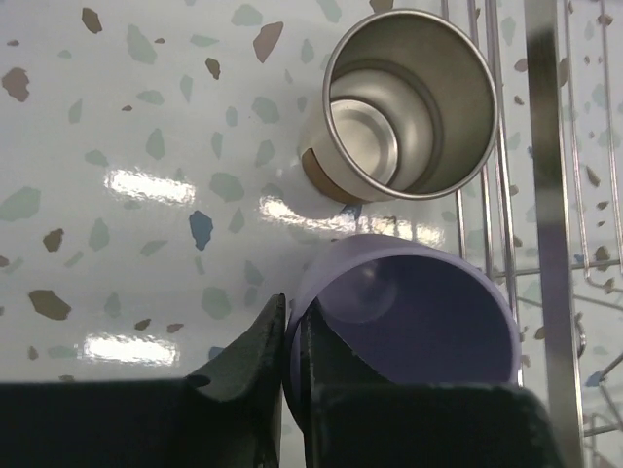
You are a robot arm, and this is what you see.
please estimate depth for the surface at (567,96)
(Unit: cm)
27.1 centimetres.
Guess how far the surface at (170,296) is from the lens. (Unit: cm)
20.8 centimetres.
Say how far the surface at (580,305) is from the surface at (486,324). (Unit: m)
0.189 metres.
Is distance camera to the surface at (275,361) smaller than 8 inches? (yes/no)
Yes.
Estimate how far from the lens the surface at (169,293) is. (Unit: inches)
8.2 inches.
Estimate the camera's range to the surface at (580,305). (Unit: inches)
10.7 inches.
